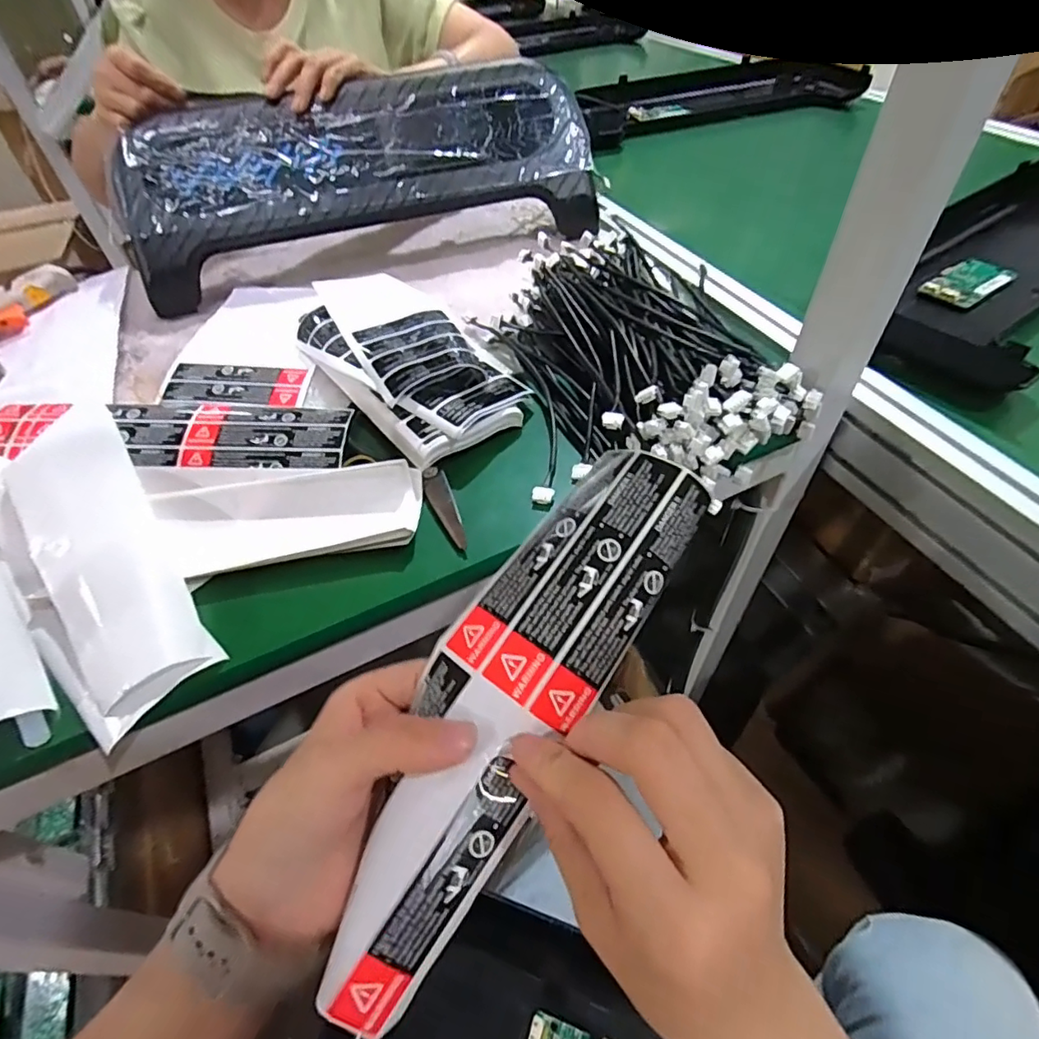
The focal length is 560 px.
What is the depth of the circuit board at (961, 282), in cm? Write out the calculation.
Endpoints: (917, 293), (1016, 273)
Actual size ≈ 9.7 cm
Apparent size = √((1016 − 917)² + (293 − 273)²) = 101 px
Distance = focal length × actual size ÷ apparent size = 560 × 9.7 ÷ 101 = 53.8 cm
